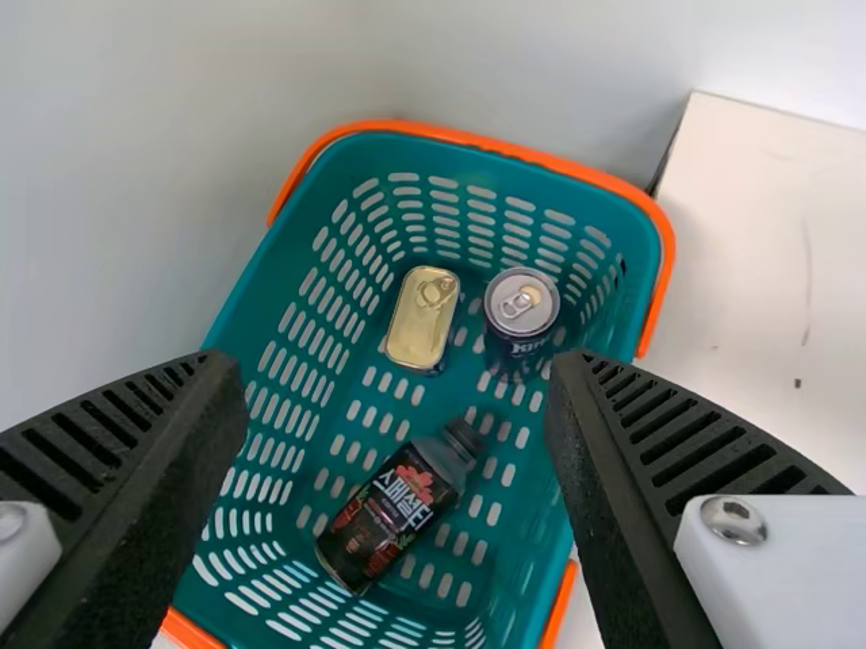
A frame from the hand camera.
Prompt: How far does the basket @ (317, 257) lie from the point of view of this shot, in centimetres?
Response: About 42.7 cm from the camera.

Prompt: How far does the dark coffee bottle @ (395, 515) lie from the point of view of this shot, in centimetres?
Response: About 42.5 cm from the camera.

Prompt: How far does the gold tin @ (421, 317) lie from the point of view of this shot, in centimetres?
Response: About 50.0 cm from the camera.

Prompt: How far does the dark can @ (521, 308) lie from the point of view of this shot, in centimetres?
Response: About 38.4 cm from the camera.

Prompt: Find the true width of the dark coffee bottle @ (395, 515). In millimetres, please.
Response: 60 mm

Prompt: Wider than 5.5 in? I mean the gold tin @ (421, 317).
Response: No.

